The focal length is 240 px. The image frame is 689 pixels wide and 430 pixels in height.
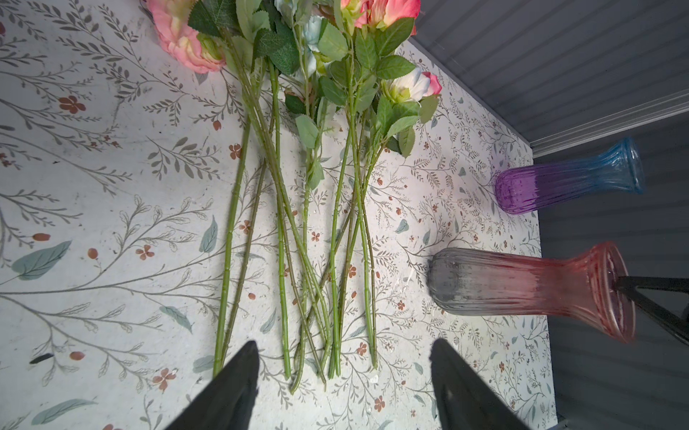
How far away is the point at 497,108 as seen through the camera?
0.685 meters

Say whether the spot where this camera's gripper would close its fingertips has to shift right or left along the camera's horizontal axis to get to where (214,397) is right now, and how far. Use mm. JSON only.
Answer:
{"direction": "left", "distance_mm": 35}

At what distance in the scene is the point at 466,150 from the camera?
54.1 cm

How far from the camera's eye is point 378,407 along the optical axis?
32.2 centimetres

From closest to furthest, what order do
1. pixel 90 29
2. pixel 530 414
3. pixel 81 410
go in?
pixel 81 410 < pixel 90 29 < pixel 530 414

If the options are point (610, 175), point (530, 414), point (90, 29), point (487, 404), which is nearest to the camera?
point (487, 404)

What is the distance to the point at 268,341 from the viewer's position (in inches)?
10.21

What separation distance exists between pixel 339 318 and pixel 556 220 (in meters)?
0.783

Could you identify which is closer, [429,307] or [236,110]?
[236,110]

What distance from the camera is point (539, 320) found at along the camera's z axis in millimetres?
619

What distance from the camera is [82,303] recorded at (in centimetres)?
18.8

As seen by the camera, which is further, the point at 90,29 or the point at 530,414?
the point at 530,414

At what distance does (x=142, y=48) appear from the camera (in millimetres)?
233

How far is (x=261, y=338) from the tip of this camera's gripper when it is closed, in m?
0.197

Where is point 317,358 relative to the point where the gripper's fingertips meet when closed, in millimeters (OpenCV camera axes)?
(-31, 104, 186)

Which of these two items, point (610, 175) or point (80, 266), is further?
point (610, 175)

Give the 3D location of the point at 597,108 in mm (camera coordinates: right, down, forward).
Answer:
(672, -267, 641)

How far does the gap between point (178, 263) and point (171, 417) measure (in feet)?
0.399

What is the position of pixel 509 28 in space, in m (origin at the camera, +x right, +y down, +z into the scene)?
(0.329, -0.351, 0.482)

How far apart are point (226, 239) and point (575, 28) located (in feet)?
2.324

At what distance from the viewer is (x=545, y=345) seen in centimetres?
61.8

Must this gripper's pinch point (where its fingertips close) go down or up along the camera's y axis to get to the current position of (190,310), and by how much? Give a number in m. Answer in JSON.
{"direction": "down", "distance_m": 0.032}

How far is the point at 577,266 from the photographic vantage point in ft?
0.757

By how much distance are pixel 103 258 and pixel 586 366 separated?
3.192ft

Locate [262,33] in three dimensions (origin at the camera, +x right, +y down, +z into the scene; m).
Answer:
(-0.073, -0.151, 0.215)

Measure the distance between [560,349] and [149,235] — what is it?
0.943 metres

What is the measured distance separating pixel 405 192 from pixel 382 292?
16.1 centimetres
